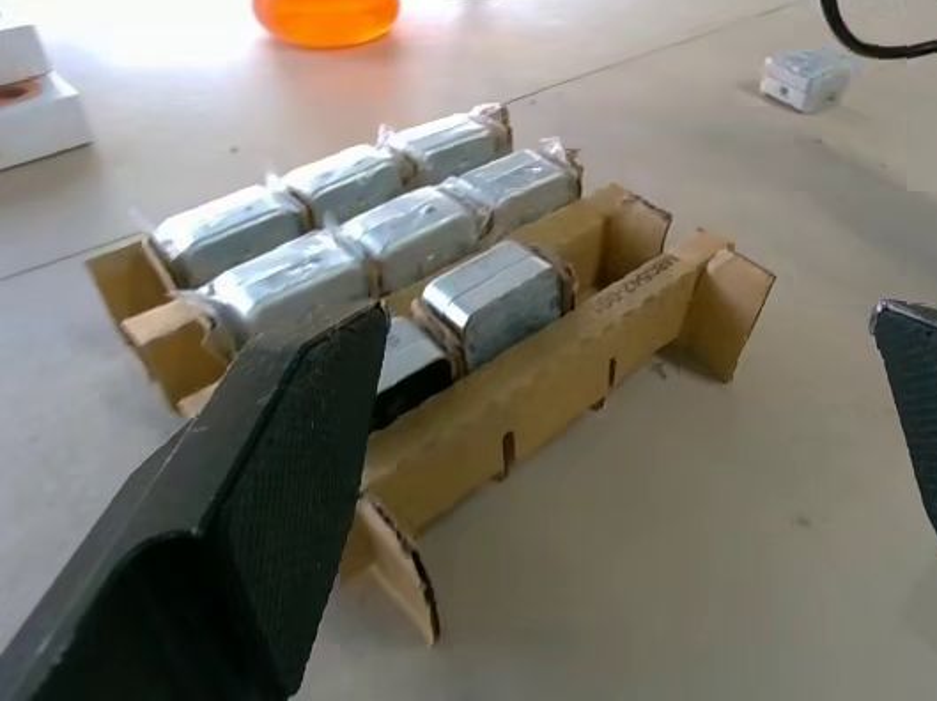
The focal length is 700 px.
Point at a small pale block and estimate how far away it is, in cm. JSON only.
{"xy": [806, 80], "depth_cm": 42.5}
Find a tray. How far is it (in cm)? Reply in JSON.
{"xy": [611, 319], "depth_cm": 22.4}
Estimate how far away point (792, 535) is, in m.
0.203
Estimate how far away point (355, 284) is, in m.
0.224
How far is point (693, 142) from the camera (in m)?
0.388
